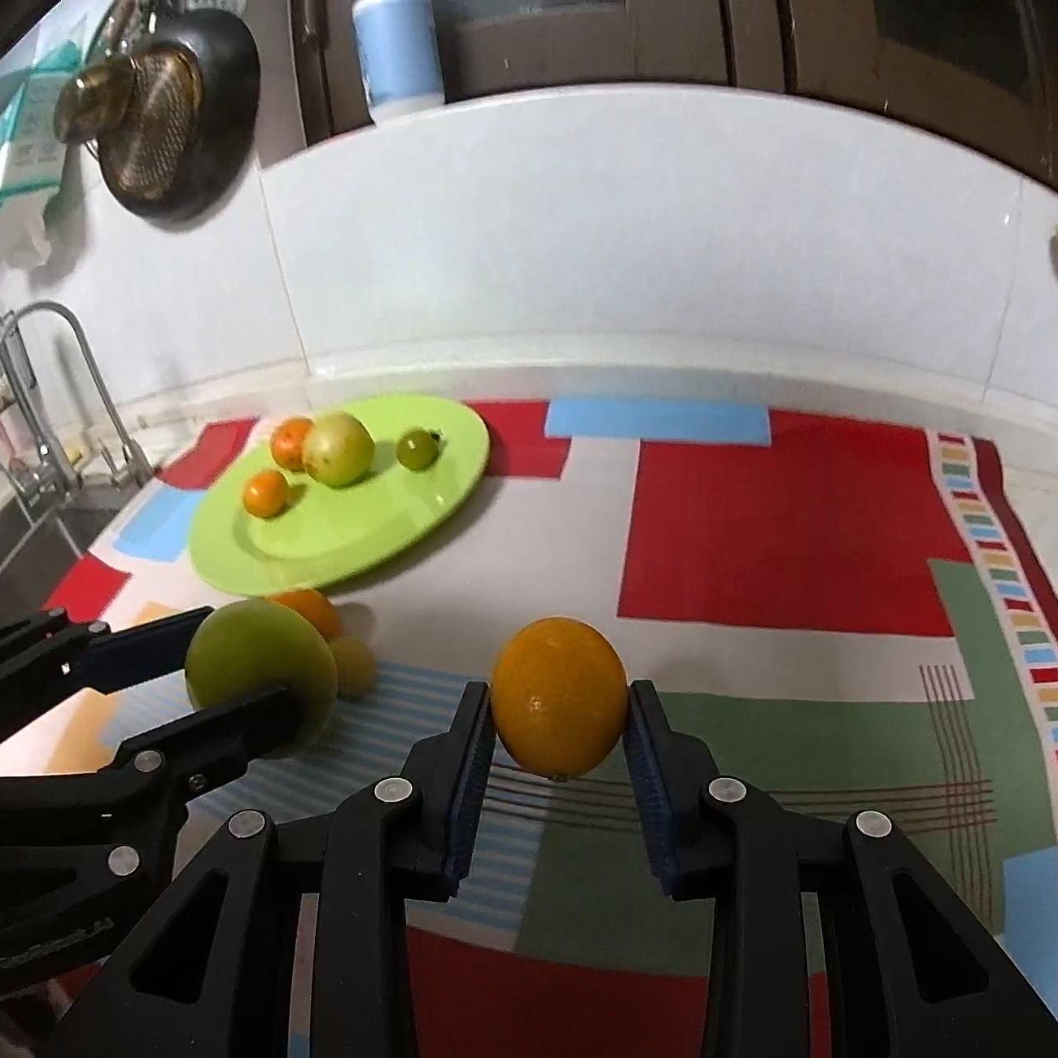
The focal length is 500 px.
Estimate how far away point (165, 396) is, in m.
0.438
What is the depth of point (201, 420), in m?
0.439
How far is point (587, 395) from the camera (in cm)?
35.4
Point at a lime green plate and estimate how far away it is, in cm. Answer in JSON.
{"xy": [331, 534], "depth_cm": 28.2}
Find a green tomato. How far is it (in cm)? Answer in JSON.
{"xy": [250, 644], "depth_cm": 11.8}
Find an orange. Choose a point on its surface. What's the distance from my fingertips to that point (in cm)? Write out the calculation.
Where the fingertips would meet: at (563, 697), depth ≈ 12.9 cm
Orange: at (557, 677), depth ≈ 10.2 cm
Forward = object depth - fingertip depth = 10.2 - 12.9 = -2.7 cm
Right of the fingertips ≈ -0.1 cm
Down from the fingertips ≈ -1.2 cm
Total distance = √(forward² + right² + down²) = √((-2.7)² + (-0.1)² + (-1.2)²) = 3.0 cm
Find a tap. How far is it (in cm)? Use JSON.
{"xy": [133, 453], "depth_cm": 38.3}
